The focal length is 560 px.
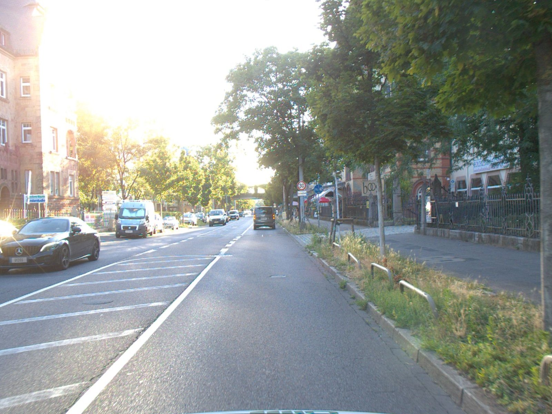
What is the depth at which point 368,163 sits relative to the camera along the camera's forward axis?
12.3 m

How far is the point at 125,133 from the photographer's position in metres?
65.3

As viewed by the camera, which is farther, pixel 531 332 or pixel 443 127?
pixel 443 127

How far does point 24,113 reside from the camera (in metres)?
43.9

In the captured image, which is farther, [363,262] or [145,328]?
[363,262]

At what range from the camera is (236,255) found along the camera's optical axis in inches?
748

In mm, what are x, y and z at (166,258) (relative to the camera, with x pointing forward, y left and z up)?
(17787, 3516, -1586)

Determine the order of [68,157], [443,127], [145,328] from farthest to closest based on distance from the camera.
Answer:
1. [68,157]
2. [443,127]
3. [145,328]

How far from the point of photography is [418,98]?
393 inches

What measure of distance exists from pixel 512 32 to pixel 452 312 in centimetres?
323

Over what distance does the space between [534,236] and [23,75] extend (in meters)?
40.9

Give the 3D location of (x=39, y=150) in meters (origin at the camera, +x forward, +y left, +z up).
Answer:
(43.92, 18.81, 4.26)

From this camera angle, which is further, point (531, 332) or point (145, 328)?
point (145, 328)

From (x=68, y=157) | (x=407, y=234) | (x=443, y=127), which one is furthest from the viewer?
(x=68, y=157)

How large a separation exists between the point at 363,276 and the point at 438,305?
4162 millimetres

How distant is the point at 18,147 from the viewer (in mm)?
43797

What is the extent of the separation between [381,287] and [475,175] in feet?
131

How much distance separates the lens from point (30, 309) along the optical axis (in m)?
8.87

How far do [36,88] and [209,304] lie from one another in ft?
133

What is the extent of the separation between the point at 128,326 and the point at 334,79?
733 cm

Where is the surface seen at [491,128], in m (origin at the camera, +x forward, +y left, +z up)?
(22.05, -8.47, 2.93)

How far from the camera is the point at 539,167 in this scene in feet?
69.0

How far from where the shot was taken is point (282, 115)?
1513 inches
